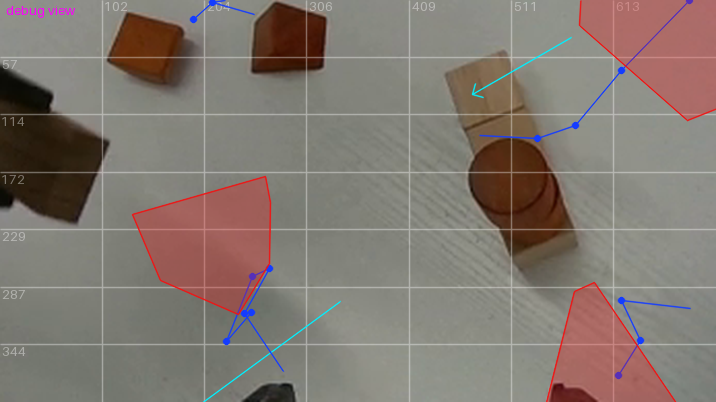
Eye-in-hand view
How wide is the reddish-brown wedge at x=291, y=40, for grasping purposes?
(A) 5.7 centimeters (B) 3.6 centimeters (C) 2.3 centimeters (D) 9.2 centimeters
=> (B)
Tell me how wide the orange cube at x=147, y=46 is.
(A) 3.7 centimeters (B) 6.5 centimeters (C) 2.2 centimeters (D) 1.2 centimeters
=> (A)
